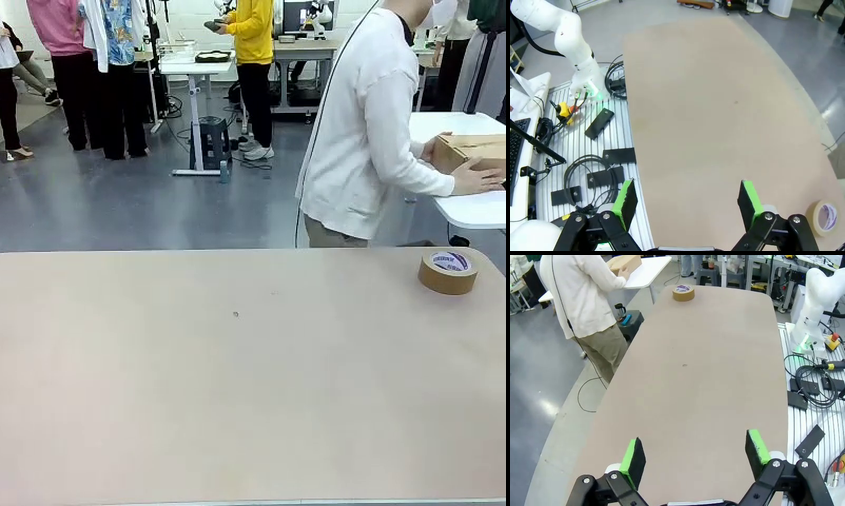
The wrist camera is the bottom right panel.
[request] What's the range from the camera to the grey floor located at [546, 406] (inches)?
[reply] Depth: 63.7 inches.
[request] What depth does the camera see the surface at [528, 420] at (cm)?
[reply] The camera is 153.3 centimetres from the surface at [528, 420].
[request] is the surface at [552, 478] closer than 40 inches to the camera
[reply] No.
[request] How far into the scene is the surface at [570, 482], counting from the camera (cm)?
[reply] Close to 44.8 centimetres.
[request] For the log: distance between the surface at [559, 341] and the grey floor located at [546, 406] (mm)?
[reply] I get 1028 millimetres.
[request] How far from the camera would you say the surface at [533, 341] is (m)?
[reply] The surface at [533, 341] sits about 2.317 metres away.
